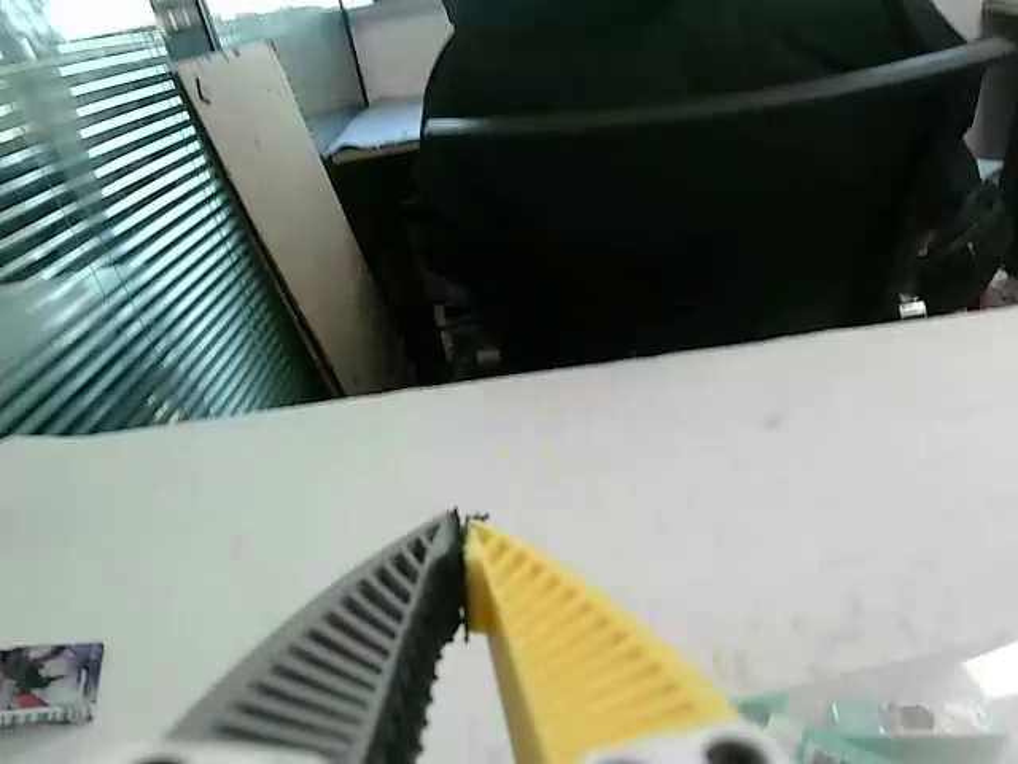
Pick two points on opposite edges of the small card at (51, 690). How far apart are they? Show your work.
True size ≈ 4.0 cm
Edges: (51, 645), (51, 723)
Size in the image = 723 - 645 = 78 px
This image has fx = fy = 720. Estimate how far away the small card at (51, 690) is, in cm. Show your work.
Depth = focal length × true size / size in the image = 720 × 4.0 / 78 = 36.9 cm
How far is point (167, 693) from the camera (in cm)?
35.2
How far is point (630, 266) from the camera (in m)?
0.69
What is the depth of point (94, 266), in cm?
81.9
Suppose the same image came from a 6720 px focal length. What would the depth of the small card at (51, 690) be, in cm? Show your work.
Depth = focal length × true size / size in the image = 6720 × 4.0 / 78 = 344.6 cm
